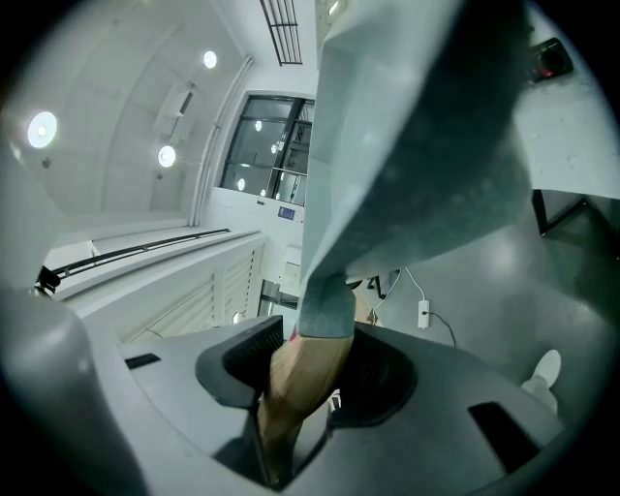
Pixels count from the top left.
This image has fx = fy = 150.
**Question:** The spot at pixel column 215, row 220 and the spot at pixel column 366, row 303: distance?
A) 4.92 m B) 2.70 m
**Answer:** A)

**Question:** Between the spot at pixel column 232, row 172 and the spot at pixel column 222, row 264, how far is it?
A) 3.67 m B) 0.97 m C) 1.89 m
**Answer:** A)

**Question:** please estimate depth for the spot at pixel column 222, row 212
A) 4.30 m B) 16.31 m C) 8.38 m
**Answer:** A)

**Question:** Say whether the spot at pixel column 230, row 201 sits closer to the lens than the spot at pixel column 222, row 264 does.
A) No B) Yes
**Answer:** A)

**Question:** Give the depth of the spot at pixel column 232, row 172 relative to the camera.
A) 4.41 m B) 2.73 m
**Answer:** A)

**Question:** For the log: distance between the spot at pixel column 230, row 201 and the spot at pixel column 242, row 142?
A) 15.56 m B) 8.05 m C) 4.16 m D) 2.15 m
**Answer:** D)

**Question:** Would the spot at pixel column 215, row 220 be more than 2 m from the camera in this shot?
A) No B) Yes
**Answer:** B)

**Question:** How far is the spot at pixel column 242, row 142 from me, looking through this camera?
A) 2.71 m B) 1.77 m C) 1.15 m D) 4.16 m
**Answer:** D)

